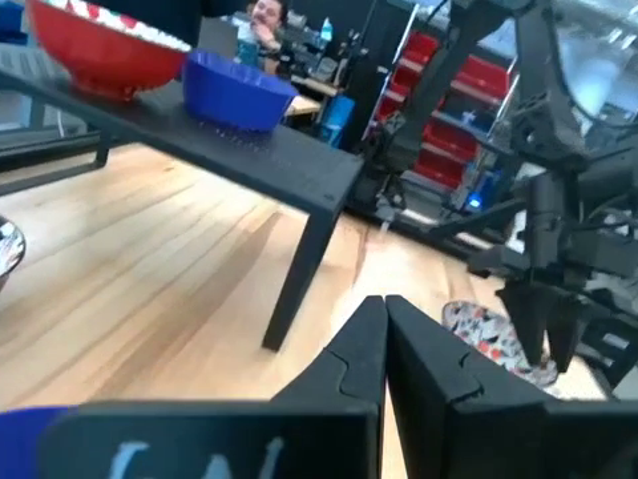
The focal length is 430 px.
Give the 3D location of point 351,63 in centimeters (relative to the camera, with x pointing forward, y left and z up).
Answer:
(345.2, -26.7, 141.1)

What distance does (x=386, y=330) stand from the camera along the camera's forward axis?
0.272 ft

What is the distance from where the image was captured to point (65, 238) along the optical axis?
1.319ft

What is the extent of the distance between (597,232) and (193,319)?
1.227 feet

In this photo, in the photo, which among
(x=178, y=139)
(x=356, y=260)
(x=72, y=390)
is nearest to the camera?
(x=72, y=390)

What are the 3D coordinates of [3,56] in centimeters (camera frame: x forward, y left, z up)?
(34.7, 24.2, 14.1)

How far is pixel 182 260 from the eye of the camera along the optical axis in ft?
1.440

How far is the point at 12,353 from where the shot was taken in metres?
0.277

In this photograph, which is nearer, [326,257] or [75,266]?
[75,266]

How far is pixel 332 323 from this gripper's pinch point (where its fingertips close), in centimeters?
32.8

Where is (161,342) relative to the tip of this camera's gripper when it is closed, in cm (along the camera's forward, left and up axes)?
(22.0, 13.5, -5.7)

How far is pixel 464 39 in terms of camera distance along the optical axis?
1.975ft

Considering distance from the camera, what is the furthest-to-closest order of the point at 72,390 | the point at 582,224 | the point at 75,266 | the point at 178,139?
the point at 582,224, the point at 75,266, the point at 178,139, the point at 72,390

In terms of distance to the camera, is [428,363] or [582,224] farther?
[582,224]

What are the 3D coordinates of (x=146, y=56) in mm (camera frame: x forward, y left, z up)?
(333, 129, 137)

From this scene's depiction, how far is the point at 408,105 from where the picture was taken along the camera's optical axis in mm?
672

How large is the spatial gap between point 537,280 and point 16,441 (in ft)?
1.310

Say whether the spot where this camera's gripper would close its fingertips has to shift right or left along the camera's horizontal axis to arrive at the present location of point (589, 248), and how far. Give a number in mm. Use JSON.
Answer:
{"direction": "right", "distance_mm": 234}

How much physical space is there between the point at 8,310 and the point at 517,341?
43.2 centimetres

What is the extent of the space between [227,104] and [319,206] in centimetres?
16.6

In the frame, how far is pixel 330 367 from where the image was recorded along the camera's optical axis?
0.068 m

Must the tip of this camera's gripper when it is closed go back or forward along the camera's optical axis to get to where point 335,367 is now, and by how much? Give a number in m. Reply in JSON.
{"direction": "back", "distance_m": 0.040}

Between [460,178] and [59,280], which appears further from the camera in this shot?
[460,178]

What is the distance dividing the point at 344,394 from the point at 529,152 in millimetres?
472

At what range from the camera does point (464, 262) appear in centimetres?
74.3

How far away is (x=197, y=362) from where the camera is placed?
0.323 meters

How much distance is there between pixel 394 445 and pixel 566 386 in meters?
0.290
